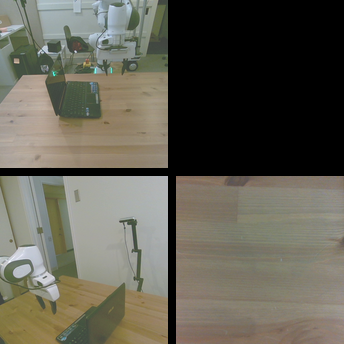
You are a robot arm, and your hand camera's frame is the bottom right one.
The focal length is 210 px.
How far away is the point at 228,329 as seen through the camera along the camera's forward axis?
23.3cm

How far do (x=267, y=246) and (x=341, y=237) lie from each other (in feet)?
0.286

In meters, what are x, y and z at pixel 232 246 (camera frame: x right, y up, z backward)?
(-0.033, 0.016, -0.247)

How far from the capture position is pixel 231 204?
254mm

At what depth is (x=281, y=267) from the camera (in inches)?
9.70

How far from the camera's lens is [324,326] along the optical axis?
0.240 m

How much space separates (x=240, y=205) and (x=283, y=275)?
9.8 cm

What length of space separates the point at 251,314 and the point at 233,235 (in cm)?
9.4

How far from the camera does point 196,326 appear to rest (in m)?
0.232

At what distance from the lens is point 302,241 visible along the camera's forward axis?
0.252m

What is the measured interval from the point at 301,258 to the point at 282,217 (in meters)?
0.054

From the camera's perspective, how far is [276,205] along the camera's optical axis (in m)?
0.256

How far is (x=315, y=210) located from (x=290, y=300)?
111 millimetres

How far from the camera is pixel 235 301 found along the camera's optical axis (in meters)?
0.238

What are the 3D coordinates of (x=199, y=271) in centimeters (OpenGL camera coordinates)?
(-7.0, -1.3, -24.1)

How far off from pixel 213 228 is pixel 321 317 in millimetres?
161

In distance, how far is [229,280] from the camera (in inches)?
9.50

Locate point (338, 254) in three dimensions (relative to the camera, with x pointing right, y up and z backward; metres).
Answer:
(0.090, 0.007, -0.252)
